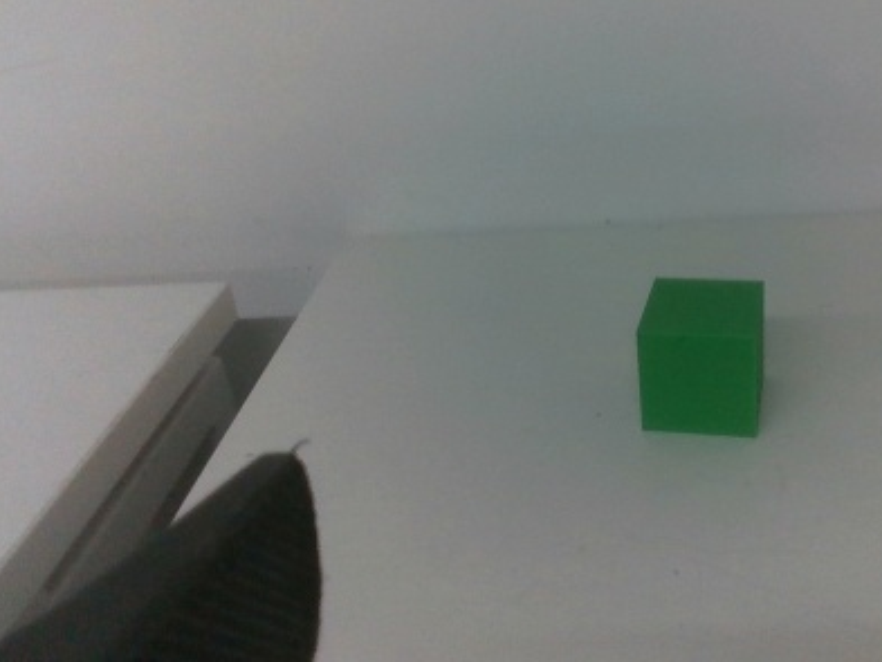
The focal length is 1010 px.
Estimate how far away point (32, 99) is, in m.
0.634
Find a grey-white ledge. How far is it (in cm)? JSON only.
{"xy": [32, 393], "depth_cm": 51.4}
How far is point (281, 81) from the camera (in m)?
0.627
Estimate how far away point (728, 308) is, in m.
0.447
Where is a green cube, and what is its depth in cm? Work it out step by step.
Location: (703, 353)
Edges: (700, 279), (700, 434)
Apparent size = 434 - 279 = 155 px
Real size ≈ 7.1 cm
Distance = focal length * real size / apparent size = 1010 * 7.1 / 155 = 46.3 cm
